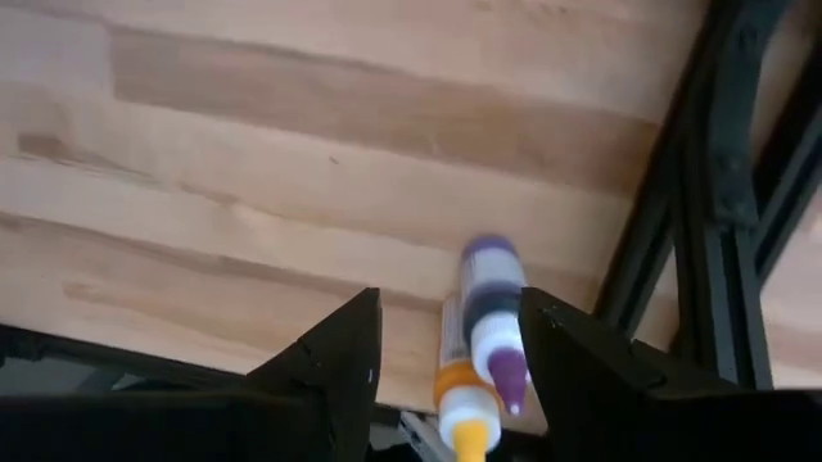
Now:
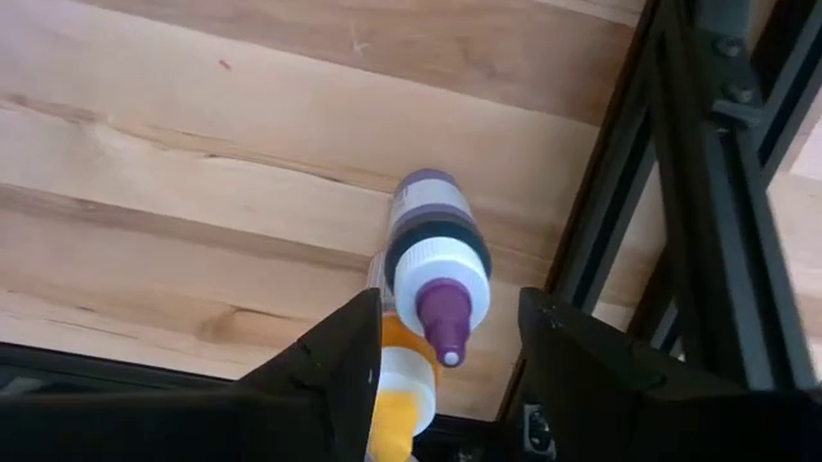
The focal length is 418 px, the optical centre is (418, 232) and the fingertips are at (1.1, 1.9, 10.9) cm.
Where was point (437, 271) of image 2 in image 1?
[504, 341]
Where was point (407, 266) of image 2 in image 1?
[481, 330]
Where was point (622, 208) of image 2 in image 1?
[649, 274]
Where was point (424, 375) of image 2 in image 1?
[492, 409]
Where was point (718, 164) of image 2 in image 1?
[717, 260]
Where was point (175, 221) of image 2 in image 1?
[291, 272]
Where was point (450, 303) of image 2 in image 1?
[513, 369]
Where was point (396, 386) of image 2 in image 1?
[472, 417]
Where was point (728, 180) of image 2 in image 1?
[726, 271]
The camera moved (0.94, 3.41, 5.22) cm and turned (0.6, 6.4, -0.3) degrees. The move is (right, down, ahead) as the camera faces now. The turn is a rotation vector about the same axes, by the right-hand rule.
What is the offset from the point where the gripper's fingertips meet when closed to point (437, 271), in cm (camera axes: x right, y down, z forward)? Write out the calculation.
Match in image 1: (504, 341)
Lens distortion: small
With the camera's turn undone = (504, 341) rotated by (-0.6, -6.4, 0.3) degrees = (456, 344)
Parallax in y = 344 - 271 = 73 px
Pixels from centre = 344 - 232 = 112 px
Depth = (focal length * move down - pixels from centre * move ahead) / parallax = (418 * 3.41 - 112 * 5.22) / 73 = (1425.38 - 584.64) / 73 = 840.74 / 73 = 11.5 cm
Right of the camera = (x - centre x) * depth / focal length = (437 - 418) * 11.5 / 418 = 0.5 cm
Down from the camera = (y - centre y) * depth / focal length = (271 - 232) * 11.5 / 418 = 1.1 cm
From the fingertips = (right, down, depth) - fingertips = (0.5, 1.1, 11.5) - (1.1, 1.9, 10.9) = (-0.6, -0.8, 0.6) cm
Between the fingers? maybe
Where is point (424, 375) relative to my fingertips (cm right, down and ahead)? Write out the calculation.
Match in image 1: (492, 409)
Lens distortion: small
With the camera's turn undone = (492, 409) rotated by (-0.6, -6.4, 0.3) degrees = (444, 412)
Parallax in y = 412 - 375 = 37 px
Pixels from centre = 412 - 232 = 180 px
Depth = (focal length * move down - pixels from centre * move ahead) / parallax = (418 * 3.41 - 180 * 5.22) / 37 = (1425.38 - 939.6) / 37 = 485.78 / 37 = 13.1 cm
Right of the camera = (x - centre x) * depth / focal length = (424 - 418) * 13.1 / 418 = 0.2 cm
Down from the camera = (y - centre y) * depth / focal length = (375 - 232) * 13.1 / 418 = 4.5 cm
From the fingertips = (right, down, depth) - fingertips = (0.2, 4.5, 13.1) - (1.1, 1.9, 10.9) = (-0.9, 2.6, 2.2) cm
Between the fingers? no
